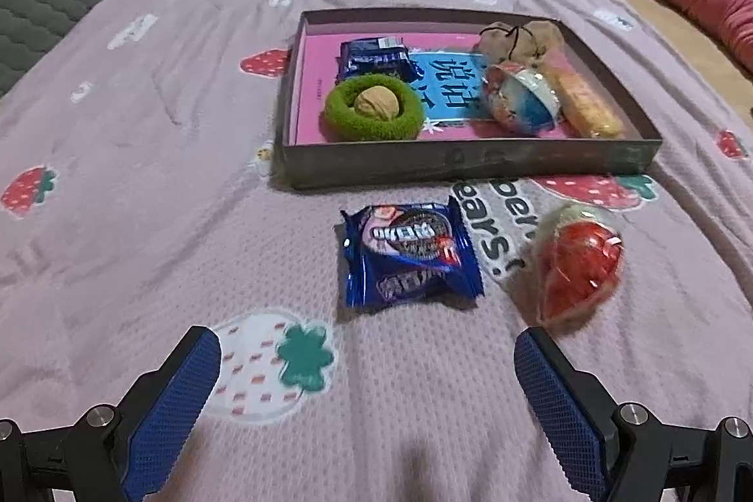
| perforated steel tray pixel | Not in this picture. |
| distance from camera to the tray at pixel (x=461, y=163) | 10.7 in. |
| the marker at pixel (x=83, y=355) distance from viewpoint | No marker visible. |
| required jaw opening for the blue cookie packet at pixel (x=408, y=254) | 2.8 in. |
